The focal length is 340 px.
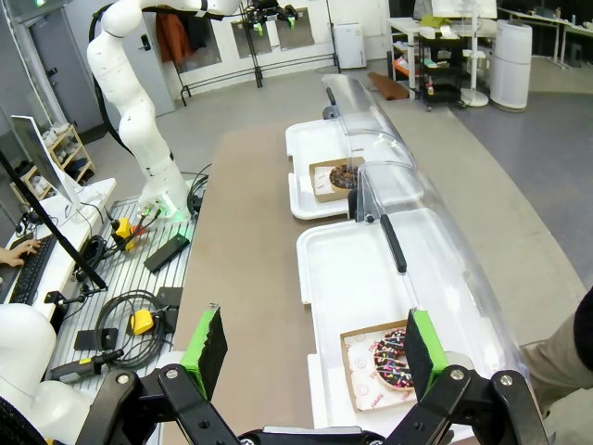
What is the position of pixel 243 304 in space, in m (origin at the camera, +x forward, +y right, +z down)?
(0.619, -0.103, 0.141)

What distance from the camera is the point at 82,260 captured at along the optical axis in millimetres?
730

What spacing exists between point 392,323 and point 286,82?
3.893m

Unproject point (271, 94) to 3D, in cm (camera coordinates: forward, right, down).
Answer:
(365.6, -29.6, -157.2)

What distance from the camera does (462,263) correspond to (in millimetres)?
556

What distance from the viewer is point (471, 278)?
0.529m

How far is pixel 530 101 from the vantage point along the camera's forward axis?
2789 millimetres

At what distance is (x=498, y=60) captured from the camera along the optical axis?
2.441 m

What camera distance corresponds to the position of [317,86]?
359.4 cm

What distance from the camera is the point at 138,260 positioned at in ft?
3.239

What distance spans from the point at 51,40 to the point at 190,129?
95.99 inches

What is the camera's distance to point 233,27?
3.630m

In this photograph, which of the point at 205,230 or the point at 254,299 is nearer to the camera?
the point at 254,299

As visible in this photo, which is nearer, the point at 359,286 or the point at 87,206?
the point at 359,286

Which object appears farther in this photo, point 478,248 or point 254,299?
point 478,248

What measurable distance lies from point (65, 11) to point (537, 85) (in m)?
5.855

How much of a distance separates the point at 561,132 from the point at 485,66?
107.3cm

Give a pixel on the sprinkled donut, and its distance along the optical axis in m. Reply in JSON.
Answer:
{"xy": [394, 358], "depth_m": 0.447}
